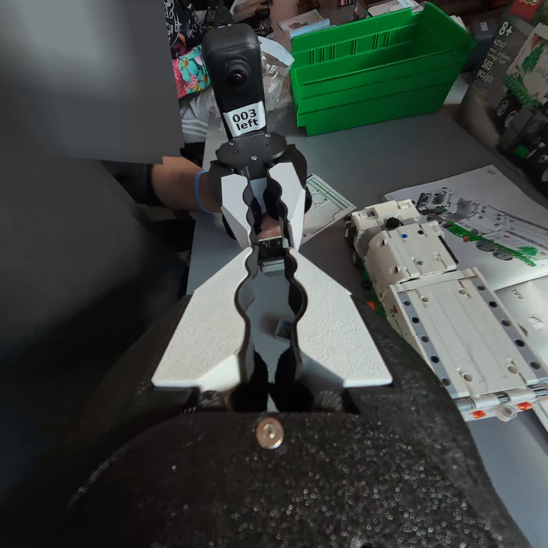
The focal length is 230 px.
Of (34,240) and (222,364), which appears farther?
(34,240)

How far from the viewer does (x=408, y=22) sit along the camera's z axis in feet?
1.583

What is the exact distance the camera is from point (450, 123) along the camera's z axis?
1.428 ft

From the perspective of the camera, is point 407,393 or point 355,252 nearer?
point 407,393

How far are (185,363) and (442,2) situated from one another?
12.998ft

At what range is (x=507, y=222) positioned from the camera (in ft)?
1.027

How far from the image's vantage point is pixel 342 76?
39.2 centimetres

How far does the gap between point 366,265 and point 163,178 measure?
1.146 ft

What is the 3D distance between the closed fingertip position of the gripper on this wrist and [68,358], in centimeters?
19.9

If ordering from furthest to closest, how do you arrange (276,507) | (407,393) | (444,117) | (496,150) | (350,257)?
(444,117) > (496,150) > (350,257) > (407,393) > (276,507)

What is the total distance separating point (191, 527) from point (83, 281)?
244mm

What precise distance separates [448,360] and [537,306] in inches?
7.07

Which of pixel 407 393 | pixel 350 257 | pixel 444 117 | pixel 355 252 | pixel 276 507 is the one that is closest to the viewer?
pixel 276 507

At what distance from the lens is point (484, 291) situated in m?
0.198

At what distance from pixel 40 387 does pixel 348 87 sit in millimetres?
570

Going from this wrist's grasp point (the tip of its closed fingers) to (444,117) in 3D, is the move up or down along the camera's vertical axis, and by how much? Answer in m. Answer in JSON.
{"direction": "up", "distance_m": 0.288}

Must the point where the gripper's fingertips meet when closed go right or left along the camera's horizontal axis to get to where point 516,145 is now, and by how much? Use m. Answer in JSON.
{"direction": "right", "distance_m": 0.366}

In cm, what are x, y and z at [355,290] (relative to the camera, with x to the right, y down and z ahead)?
(11.1, 2.2, 31.2)

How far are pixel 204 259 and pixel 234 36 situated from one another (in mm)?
271

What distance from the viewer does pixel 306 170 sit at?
0.694 ft

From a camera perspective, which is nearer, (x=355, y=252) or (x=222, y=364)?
(x=222, y=364)

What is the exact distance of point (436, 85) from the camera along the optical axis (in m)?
0.414

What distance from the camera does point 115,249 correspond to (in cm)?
25.1

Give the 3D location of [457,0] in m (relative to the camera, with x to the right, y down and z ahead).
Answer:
(1.812, -2.693, 2.268)

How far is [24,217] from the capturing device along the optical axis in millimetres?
182

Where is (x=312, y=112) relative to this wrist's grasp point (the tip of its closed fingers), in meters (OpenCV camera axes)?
(0.075, -0.296, 0.292)

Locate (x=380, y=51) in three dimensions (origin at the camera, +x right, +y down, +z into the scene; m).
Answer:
(0.236, -0.496, 0.512)
